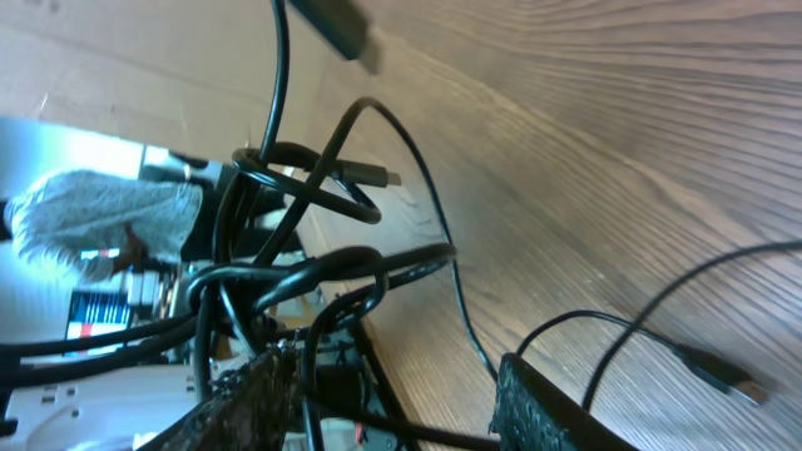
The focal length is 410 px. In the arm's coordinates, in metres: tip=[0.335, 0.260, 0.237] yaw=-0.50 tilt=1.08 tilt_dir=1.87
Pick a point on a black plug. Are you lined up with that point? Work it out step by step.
Black plug: at (724, 376)
Spot straight below the gripper: (731, 342)
Gap right in the picture: about -0.005 m
Gap up in the picture: about -0.020 m
Picture right, in the arm's axes = (cos(yaw), sin(yaw)) = (cos(-0.50), sin(-0.50)) = (0.878, -0.479)
Picture up, in the arm's axes = (-sin(yaw), cos(yaw)) = (0.479, 0.878)
Move = gap right * picture right + gap up * picture up = -0.005 * (0.878, -0.479) + (-0.020) * (0.479, 0.878) = (-0.014, -0.015) m
Goal = tip + move = (0.335, 0.260) + (-0.014, -0.015) = (0.321, 0.245) m
Distance to move = sqrt((-0.014)^2 + (-0.015)^2) = 0.021 m
Lined up (within 0.02 m)? 0.021 >= 0.02, so no
